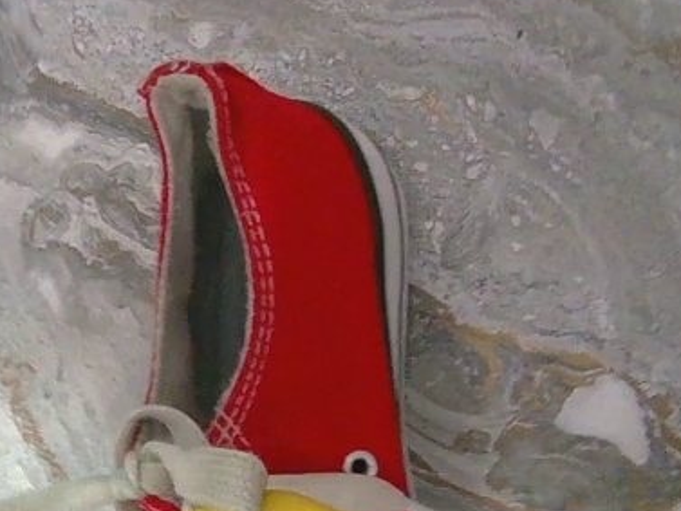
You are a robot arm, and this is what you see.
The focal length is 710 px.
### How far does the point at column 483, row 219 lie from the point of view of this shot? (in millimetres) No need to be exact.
201 mm

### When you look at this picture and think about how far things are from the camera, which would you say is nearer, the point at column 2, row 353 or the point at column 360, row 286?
The point at column 360, row 286

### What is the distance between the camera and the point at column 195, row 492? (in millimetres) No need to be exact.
89 mm

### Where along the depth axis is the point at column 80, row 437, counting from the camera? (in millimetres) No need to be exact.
253 mm

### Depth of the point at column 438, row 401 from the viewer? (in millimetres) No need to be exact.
199 mm

